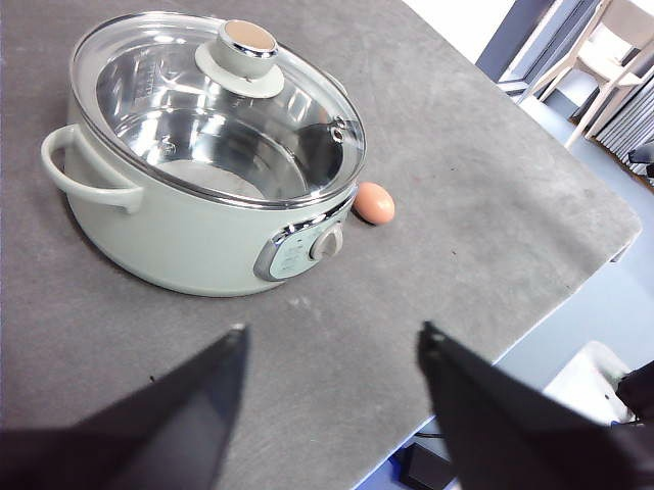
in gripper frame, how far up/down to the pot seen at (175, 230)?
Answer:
Down by 35 mm.
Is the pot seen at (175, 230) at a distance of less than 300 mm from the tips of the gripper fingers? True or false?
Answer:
True.
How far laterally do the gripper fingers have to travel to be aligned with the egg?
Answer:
Right by 49 mm.
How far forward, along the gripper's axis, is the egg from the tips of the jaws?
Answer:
415 mm.
